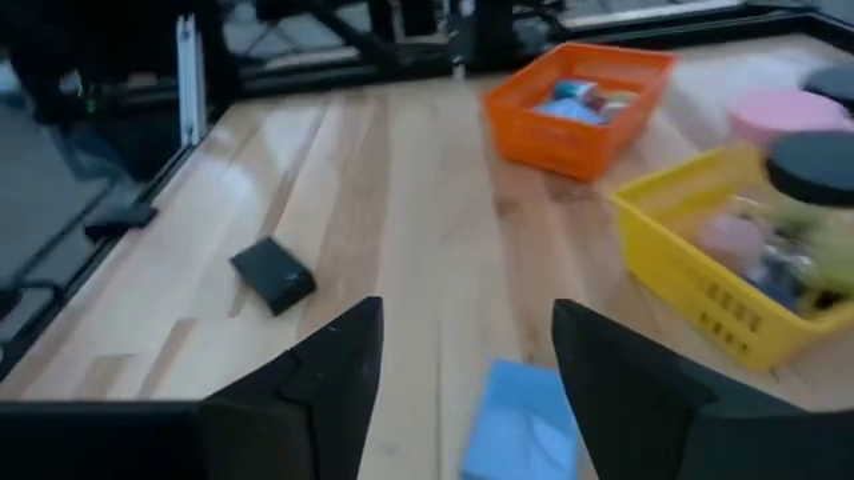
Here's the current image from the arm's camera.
Prompt: Suppose a depth sensor's output is colored so far things are bright and near things are dark. Which of the black lid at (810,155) or the block at (276,278) shows up darker?
a. the block
b. the black lid
Response: b.

Prompt: So that the arms' paths don't cross, which object should the right-hand arm in the image handle, the block at (276,278) or the black lid?
a. the black lid
b. the block
Response: a.

Prompt: Panning which way, left or right, would bring the block at (276,278) through the centre of the view before it exits?
a. left
b. right
Response: a.

Prompt: After turning this image 90 degrees to the left, is the black lid in the bottom or top half?
a. top
b. bottom
Response: a.

Prompt: To touch the block at (276,278), would the camera have to travel farther than the black lid is from it?
a. no
b. yes
Response: b.

